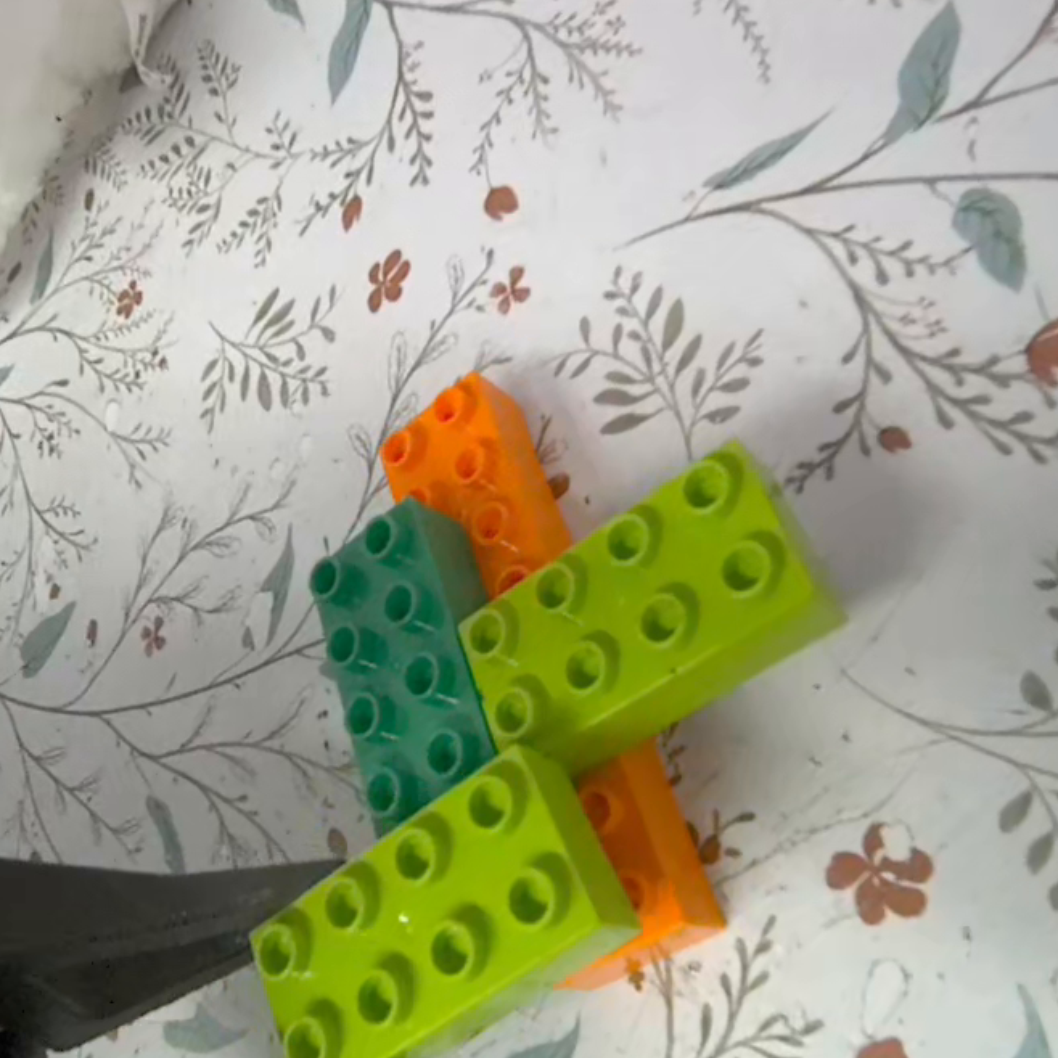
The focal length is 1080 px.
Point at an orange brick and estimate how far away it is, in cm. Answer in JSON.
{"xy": [460, 462], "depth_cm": 24.5}
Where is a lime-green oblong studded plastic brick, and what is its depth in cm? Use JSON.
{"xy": [685, 597], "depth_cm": 19.0}
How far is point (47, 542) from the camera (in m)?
0.392
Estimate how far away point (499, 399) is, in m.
0.251
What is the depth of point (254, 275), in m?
0.352
